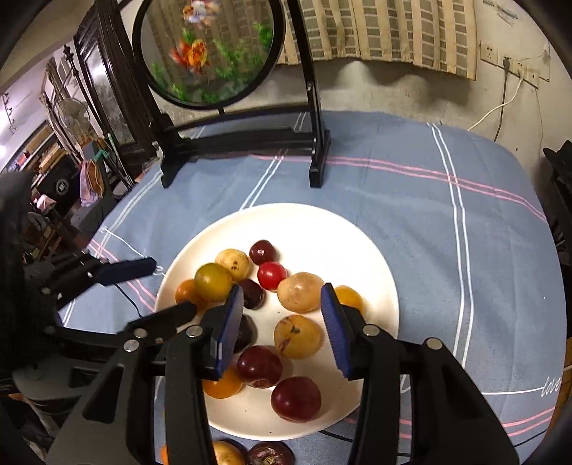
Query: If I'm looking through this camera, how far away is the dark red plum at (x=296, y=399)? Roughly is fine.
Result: 5 inches
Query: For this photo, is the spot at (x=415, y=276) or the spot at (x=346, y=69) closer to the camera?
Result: the spot at (x=415, y=276)
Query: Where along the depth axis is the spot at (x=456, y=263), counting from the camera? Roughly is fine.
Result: 7 inches
